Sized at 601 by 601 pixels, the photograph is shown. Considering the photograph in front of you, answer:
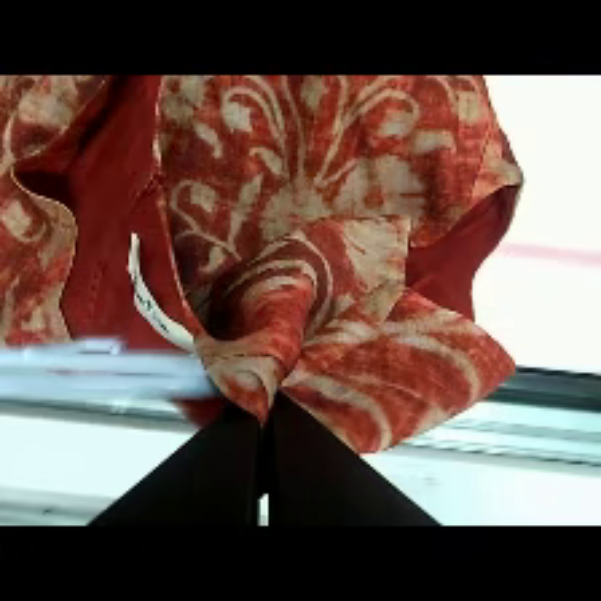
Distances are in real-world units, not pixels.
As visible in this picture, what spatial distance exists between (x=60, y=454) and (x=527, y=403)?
334mm

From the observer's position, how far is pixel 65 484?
46.4 centimetres

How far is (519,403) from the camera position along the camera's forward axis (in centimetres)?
41.7

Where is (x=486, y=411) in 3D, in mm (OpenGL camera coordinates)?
(155, -55, -421)

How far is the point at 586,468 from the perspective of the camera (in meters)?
0.426

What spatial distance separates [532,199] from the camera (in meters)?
0.371

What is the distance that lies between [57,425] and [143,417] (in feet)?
0.213

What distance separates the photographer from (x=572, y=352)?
40.1 centimetres

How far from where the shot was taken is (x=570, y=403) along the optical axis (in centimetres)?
41.4

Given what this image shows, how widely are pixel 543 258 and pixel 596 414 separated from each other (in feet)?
0.385

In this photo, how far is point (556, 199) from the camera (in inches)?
14.58

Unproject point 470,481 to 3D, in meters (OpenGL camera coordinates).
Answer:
(0.149, -0.106, -0.436)

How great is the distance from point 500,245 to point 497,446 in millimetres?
142

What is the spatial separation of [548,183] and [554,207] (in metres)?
0.015

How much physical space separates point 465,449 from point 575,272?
13.8 cm

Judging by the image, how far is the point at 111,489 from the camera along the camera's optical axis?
1.514ft

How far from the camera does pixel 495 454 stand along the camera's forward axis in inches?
16.89

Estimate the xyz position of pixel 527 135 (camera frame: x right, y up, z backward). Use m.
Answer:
(0.156, 0.115, -0.360)
